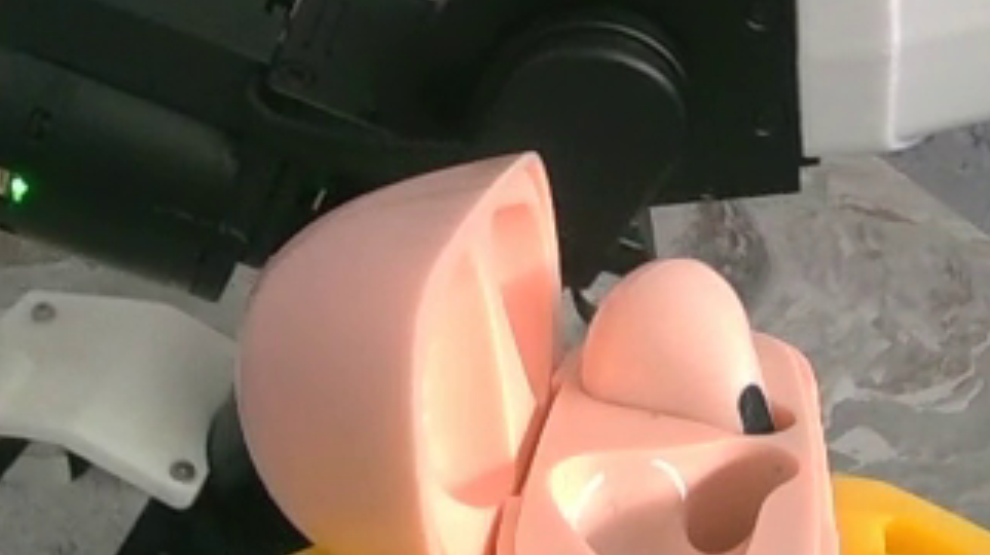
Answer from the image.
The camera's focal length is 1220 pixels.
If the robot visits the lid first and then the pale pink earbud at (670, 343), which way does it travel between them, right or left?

right

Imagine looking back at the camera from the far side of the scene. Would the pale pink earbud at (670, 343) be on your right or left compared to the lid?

left

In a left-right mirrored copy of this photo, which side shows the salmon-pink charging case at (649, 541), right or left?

left

